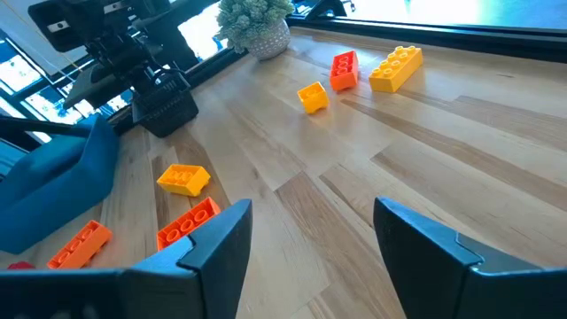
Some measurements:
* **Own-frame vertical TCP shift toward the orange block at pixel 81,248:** Down
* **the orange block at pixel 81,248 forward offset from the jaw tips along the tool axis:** 0.179 metres
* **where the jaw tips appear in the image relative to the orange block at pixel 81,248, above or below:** Above
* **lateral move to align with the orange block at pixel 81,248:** Left 0.253 metres
